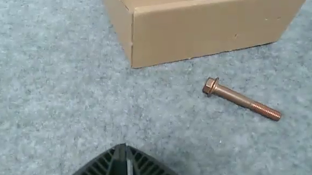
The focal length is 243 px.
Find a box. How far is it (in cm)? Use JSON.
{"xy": [212, 26], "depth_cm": 24.5}
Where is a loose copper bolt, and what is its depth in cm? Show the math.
Location: (240, 99)
Edge pixels: (205, 83), (280, 111)
Size in pixels = sqrt((280 - 205)^2 + (111 - 83)^2) = 80 px
True size ≈ 7.3 cm
Distance = focal length * true size / size in pixels = 243 * 7.3 / 80 = 22.2 cm
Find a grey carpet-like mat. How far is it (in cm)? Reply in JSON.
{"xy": [34, 88], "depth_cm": 23.7}
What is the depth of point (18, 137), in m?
0.204
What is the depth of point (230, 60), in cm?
27.8
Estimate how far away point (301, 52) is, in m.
0.293
